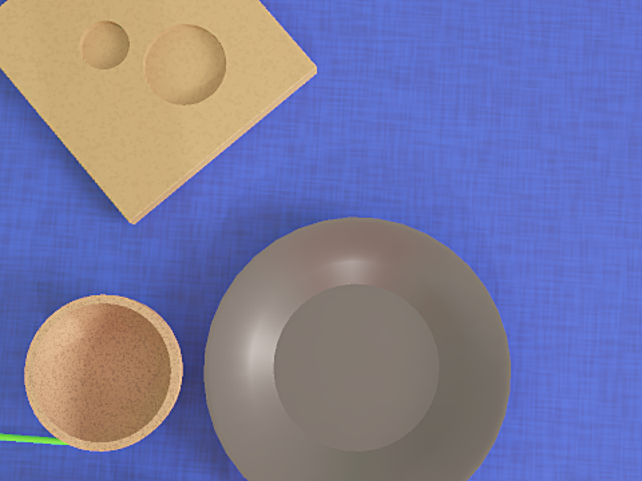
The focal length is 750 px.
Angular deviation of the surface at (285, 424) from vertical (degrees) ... 65
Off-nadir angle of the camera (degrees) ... 5
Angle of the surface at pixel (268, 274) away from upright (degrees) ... 60
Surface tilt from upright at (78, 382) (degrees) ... 50
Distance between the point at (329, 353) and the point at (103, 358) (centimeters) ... 12.8
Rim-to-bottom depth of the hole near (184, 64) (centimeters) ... 0.5
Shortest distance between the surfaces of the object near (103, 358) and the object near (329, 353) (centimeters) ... 1.1
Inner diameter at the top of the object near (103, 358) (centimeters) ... 7.2
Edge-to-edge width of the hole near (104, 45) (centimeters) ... 2.9
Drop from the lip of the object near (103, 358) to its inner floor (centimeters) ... 3.3
